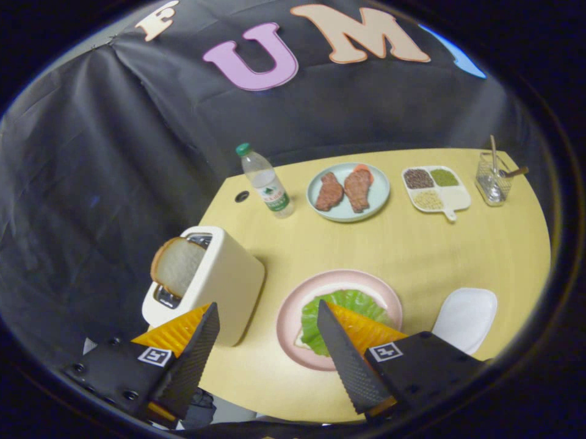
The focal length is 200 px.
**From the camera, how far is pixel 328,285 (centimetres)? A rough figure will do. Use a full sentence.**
The range from the camera to pixel 328,285 is 34 cm.

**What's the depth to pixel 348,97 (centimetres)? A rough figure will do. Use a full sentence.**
From the lens, pixel 348,97 is about 54 cm away.

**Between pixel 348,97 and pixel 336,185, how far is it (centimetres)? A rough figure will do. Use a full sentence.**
Between pixel 336,185 and pixel 348,97, the distance is 38 cm.

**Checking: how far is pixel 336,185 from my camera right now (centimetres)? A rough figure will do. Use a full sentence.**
In camera coordinates, pixel 336,185 has a depth of 51 cm.

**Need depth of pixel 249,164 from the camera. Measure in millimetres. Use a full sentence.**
Along the camera's viewing axis, pixel 249,164 is 399 mm out.

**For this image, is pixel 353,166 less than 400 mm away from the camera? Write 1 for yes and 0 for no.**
0

